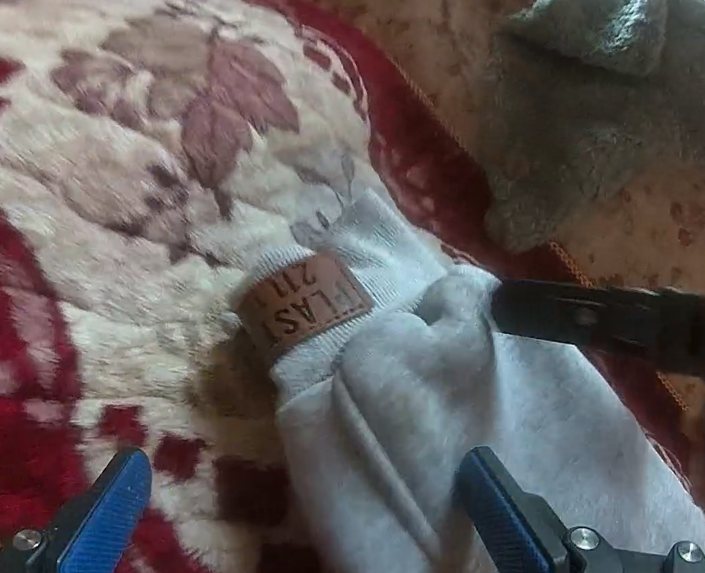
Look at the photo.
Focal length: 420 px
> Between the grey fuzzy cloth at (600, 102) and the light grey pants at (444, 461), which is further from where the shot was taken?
grey fuzzy cloth
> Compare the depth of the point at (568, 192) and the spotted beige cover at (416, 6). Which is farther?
spotted beige cover at (416, 6)
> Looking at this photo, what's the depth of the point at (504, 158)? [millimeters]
399
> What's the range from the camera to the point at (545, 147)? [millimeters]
378
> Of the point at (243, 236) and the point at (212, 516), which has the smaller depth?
point at (212, 516)
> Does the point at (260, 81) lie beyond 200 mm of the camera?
Yes.
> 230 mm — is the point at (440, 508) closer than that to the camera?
Yes.
